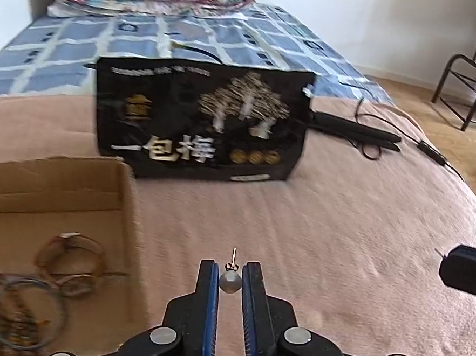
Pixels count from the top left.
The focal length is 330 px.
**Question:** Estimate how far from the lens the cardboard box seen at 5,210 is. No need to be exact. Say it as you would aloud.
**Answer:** Thirty centimetres

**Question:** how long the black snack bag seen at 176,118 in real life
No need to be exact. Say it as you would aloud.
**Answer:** Twenty-three centimetres

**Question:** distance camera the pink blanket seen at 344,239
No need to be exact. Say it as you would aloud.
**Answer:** Thirty-six centimetres

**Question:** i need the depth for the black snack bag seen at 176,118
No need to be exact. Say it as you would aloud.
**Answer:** Thirty-four centimetres

